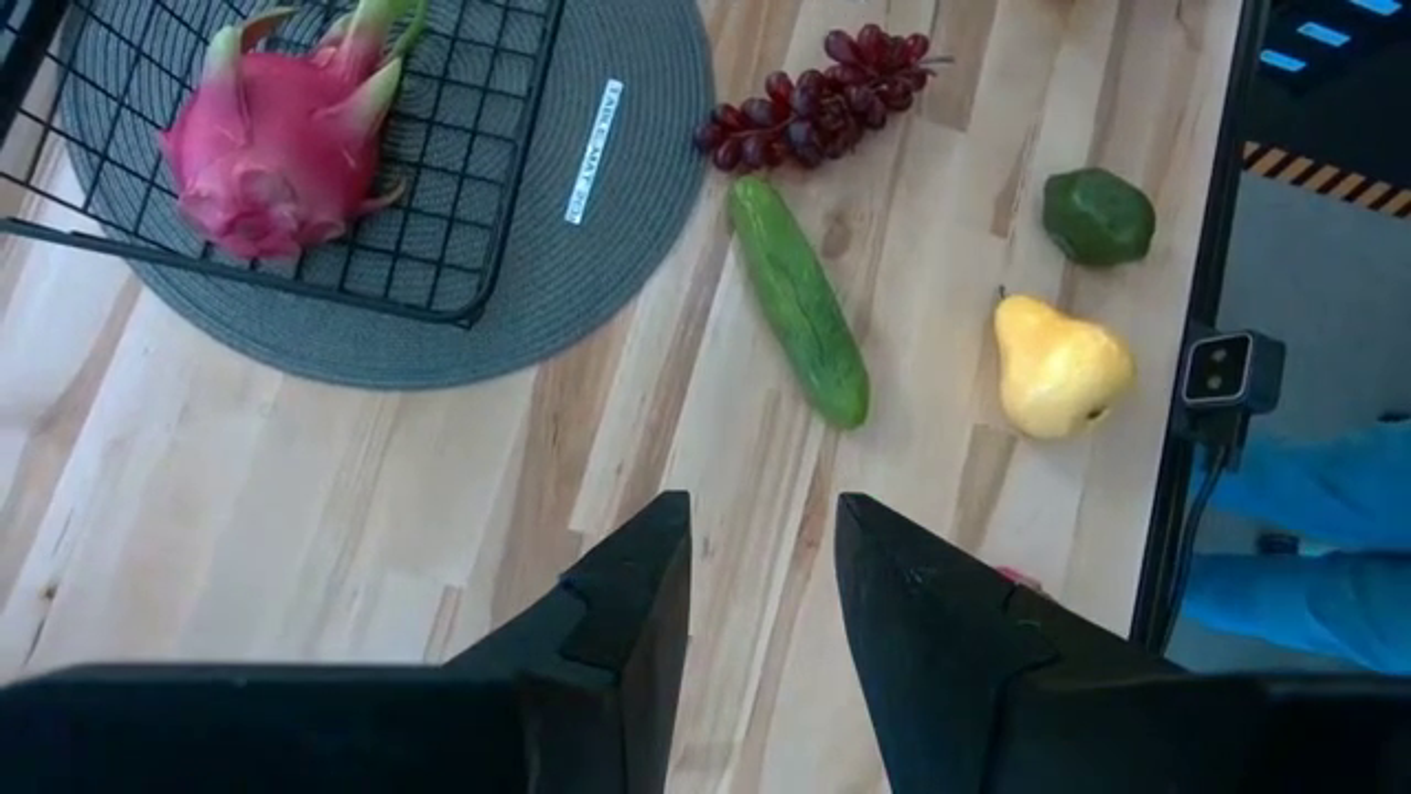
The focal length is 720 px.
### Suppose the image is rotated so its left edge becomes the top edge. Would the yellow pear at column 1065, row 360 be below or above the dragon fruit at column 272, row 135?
Below.

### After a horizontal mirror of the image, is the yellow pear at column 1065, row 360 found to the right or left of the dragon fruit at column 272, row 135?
Left.

